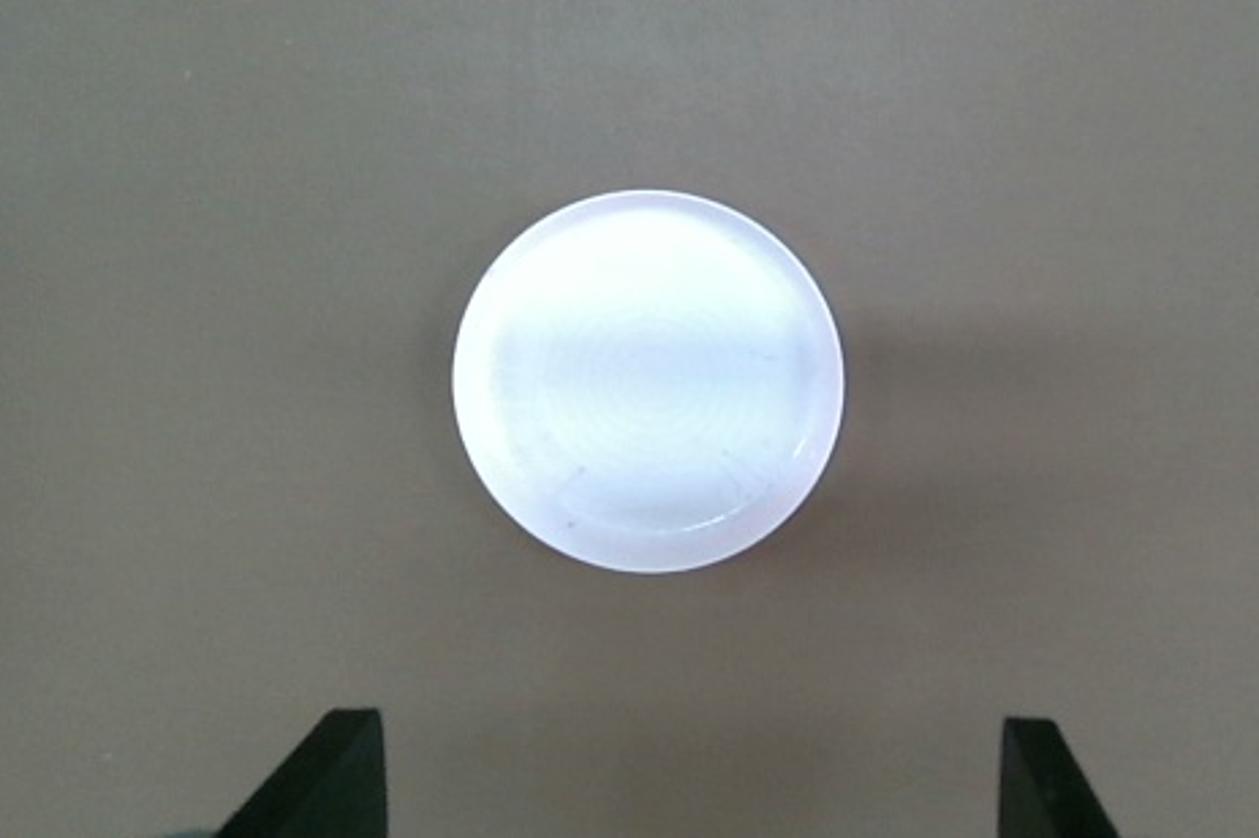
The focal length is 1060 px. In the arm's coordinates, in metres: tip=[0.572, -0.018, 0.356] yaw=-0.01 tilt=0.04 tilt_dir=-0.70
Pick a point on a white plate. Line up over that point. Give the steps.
White plate: at (651, 384)
Spot straight below the gripper: (719, 379)
Gap right in the image ≈ -0.033 m
Gap up in the image ≈ -0.002 m
Image right, in the arm's axes = (cos(yaw), sin(yaw)) = (cos(-0.01), sin(-0.01)) = (1.000, -0.010)
Image up, in the arm's axes = (-sin(yaw), cos(yaw)) = (0.010, 1.000)
Move = gap right × image right + gap up × image up = -0.033 × (1.000, -0.010) + (-0.002) × (0.010, 1.000) = (-0.033, -0.002) m
Goal = tip + move = (0.572, -0.018) + (-0.033, -0.002) = (0.539, -0.020) m
Length of the move = √((-0.033)² + (-0.002)²) = 0.033 m
Lined up before the move (within 0.02 m)? 0.033 ≥ 0.02, so no
